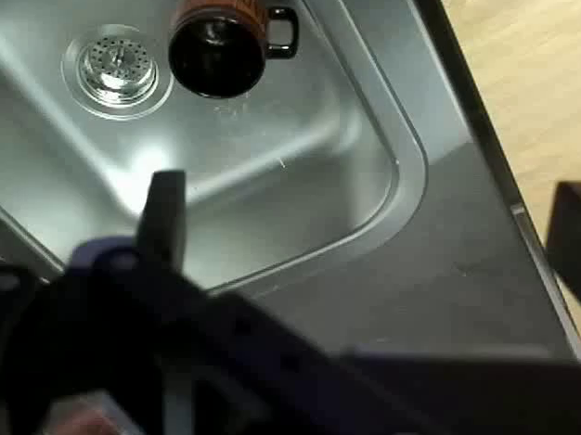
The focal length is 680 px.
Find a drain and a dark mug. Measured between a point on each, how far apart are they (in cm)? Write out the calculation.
Drain: at (115, 67), depth ≈ 72.8 cm
Dark mug: at (223, 48), depth ≈ 59.8 cm
Offset in the image plane ≈ 11.6 cm
Depth offset = 72.8 - 59.8 = 13.0 cm
Distance = sqrt(offset in the image plane^2 + depth offset^2) = sqrt(11.6^2 + 13.0^2) = 17.4 cm
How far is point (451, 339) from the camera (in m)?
0.77
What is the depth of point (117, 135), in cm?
78.4
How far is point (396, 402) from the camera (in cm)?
7.6
